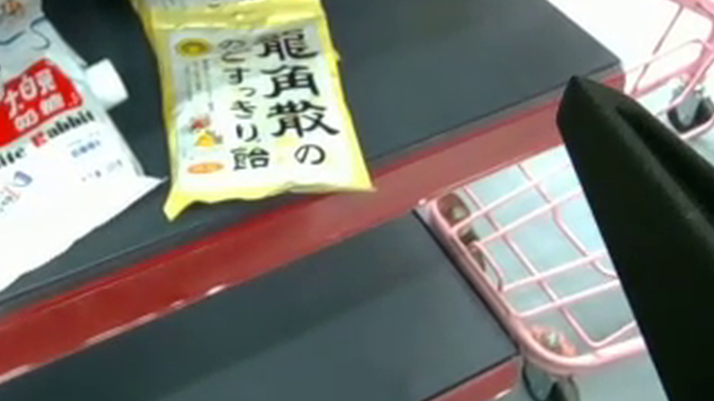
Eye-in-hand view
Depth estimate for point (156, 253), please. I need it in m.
0.447 m from the camera.
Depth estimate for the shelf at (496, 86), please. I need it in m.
0.578 m from the camera.
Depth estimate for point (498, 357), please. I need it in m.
0.899 m from the camera.
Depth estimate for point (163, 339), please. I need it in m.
0.827 m from the camera.
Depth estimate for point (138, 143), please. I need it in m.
0.483 m from the camera.
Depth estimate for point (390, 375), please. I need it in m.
0.860 m from the camera.
